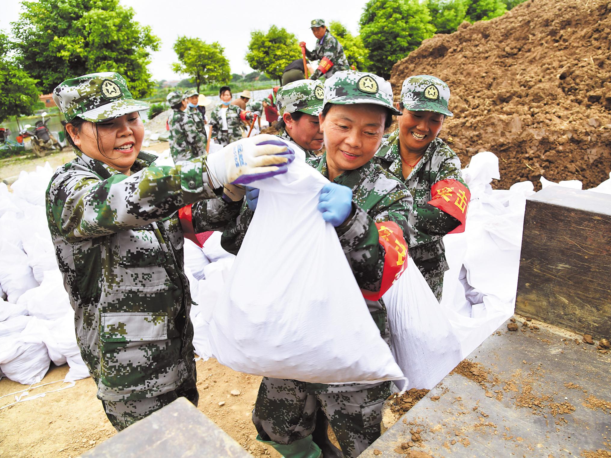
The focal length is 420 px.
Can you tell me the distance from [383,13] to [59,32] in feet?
52.5

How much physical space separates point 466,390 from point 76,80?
1.86m

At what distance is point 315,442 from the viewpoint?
215 centimetres

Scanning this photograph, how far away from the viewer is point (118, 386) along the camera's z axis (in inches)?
62.4

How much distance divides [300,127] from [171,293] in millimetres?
1151

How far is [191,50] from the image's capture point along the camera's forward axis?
30.3 m

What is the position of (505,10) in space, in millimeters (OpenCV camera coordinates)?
(12946, -14190, 27373)

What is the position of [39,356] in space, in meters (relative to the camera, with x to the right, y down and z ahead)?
(-2.15, 1.03, 3.41)

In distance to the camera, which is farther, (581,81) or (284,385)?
(581,81)

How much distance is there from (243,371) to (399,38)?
20.8 metres

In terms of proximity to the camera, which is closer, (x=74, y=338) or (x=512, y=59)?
(x=74, y=338)

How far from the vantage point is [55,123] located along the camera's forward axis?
75.8ft

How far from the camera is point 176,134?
7544 mm

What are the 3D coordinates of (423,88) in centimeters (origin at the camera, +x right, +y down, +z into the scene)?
(63, -75, 225)

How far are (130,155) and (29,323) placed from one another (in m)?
2.73

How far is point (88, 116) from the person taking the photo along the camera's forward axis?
1.48 m

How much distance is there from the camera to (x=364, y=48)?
831 inches

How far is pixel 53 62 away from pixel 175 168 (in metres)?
24.4

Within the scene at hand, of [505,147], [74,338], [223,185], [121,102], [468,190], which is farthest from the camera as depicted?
[505,147]

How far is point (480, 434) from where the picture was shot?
54.9 inches

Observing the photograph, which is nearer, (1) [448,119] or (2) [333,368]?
(2) [333,368]

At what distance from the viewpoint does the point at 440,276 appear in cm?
247

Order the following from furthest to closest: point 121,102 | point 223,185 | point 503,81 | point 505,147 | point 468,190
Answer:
point 503,81, point 505,147, point 468,190, point 121,102, point 223,185
